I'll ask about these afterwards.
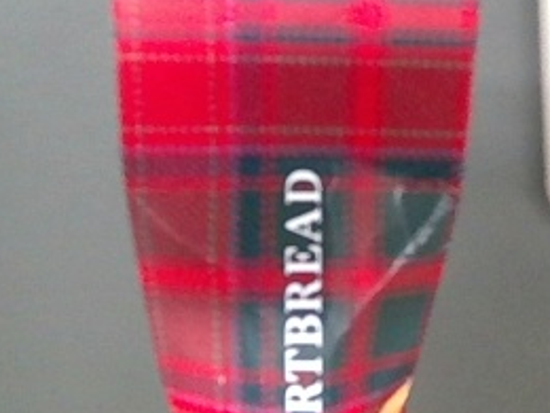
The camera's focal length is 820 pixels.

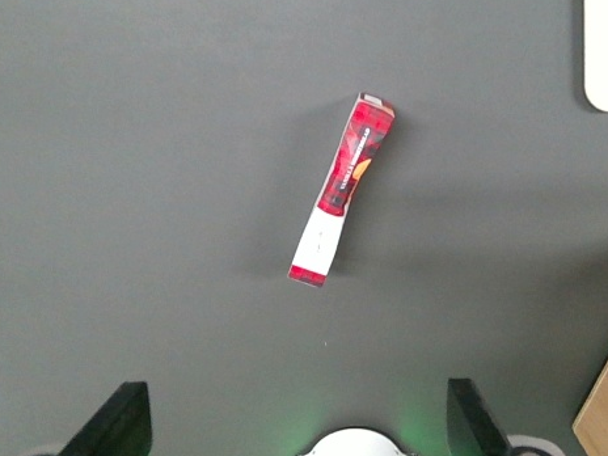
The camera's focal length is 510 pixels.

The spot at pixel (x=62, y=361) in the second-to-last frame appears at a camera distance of 0.506 m.
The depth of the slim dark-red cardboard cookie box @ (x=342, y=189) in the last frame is 0.548 m.
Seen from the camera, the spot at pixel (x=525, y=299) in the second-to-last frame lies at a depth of 0.483 m.
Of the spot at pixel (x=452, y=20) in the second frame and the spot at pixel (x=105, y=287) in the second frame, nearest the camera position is the spot at pixel (x=452, y=20) in the second frame.
